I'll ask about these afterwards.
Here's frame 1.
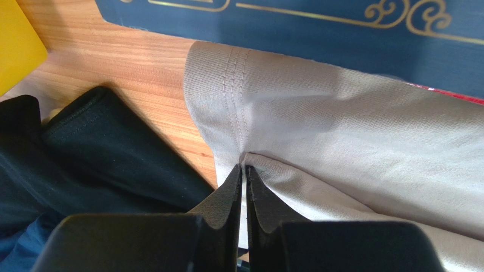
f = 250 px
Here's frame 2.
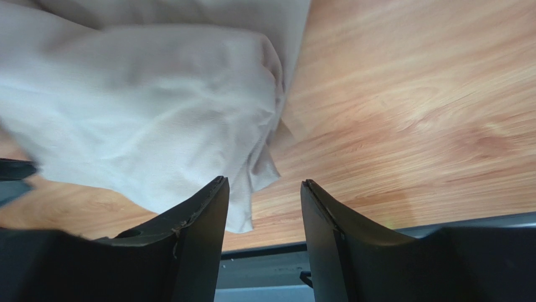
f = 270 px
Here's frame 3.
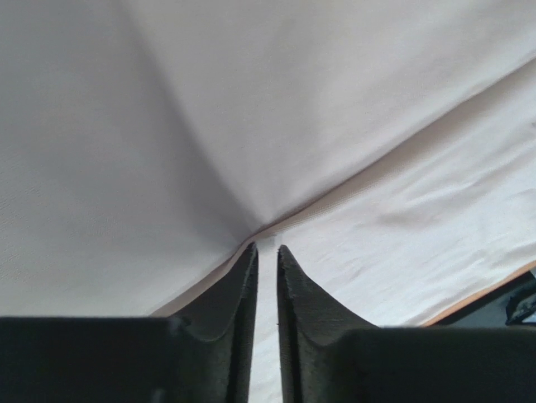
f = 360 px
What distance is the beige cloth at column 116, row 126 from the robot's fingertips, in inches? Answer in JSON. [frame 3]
{"estimate_in": 3.1}
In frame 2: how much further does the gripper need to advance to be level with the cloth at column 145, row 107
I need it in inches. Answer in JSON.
{"estimate_in": 2.1}
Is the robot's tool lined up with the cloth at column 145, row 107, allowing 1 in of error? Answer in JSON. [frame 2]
{"estimate": false}
